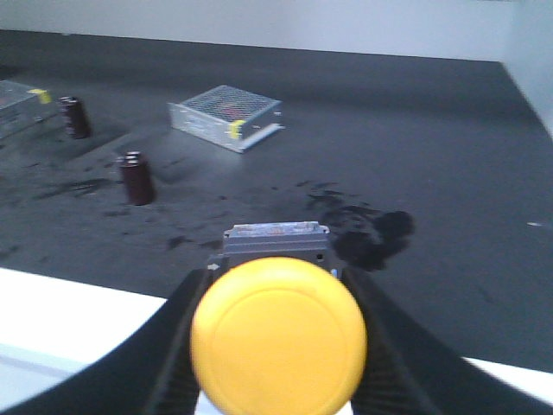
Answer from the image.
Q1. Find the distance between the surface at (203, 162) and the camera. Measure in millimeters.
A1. 539 millimeters

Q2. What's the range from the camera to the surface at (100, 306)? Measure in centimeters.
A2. 32.2 centimeters

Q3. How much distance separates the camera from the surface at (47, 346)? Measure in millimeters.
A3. 298 millimeters

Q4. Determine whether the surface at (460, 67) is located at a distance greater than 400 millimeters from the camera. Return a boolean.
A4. true

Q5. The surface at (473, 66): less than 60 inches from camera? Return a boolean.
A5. true

